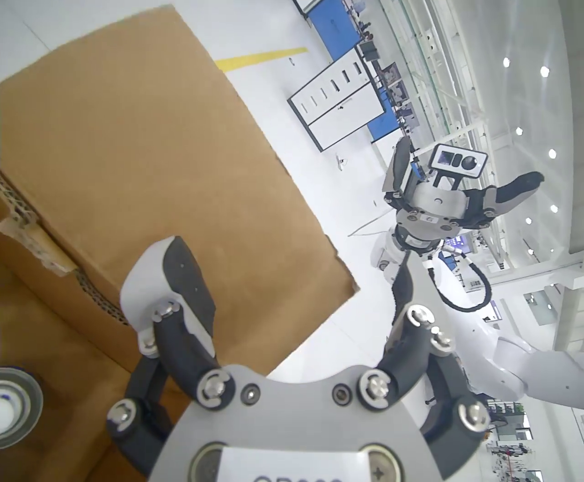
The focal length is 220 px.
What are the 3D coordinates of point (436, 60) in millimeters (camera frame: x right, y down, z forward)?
(4006, -5154, 5798)

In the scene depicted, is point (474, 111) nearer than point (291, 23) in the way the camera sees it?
No

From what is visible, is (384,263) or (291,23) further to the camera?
(291,23)

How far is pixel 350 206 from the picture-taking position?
10.130ft

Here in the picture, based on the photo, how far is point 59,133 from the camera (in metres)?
0.124

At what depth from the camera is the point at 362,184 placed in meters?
3.858

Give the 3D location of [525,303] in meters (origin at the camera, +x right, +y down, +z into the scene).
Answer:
(6.575, 1.807, 5.752)

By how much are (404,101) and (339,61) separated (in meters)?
6.202

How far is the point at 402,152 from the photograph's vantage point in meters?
0.227

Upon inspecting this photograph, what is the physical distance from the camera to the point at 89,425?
0.189 metres

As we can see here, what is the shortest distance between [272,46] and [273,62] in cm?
31.6

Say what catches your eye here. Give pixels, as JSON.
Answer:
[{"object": "black cable", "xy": [488, 287]}, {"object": "grey metal plate", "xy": [293, 425]}]

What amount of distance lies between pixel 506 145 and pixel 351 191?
22.124ft

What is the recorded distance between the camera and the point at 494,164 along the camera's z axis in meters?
6.465

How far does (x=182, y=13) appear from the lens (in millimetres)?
1403

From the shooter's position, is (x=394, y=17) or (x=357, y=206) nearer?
(x=357, y=206)

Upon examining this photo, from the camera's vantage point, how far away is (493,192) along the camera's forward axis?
0.678ft

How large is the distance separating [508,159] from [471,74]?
9.214ft
